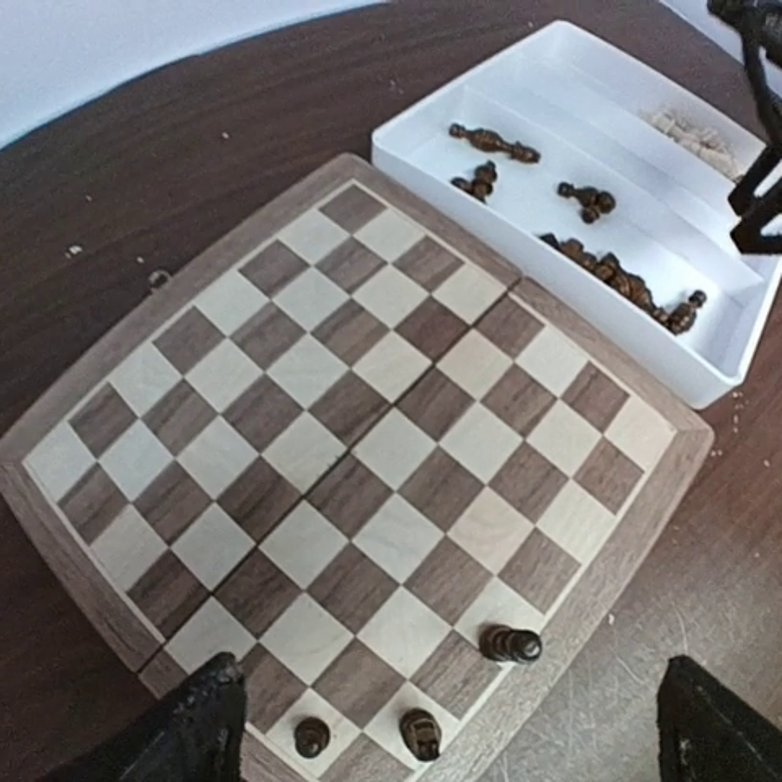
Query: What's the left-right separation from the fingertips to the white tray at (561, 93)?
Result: 8.9 cm right
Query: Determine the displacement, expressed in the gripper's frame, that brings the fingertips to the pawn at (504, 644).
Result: 2.0 cm right, 8.0 cm down, 8.2 cm forward
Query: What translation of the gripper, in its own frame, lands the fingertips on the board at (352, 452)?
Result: 4.7 cm left, 3.6 cm down, 15.8 cm forward
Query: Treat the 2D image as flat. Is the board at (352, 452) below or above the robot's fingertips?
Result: Above
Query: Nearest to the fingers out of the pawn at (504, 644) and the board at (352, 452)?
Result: The pawn
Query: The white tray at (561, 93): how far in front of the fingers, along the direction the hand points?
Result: About 40.9 cm
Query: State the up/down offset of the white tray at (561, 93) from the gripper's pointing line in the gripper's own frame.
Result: 15.9 cm up
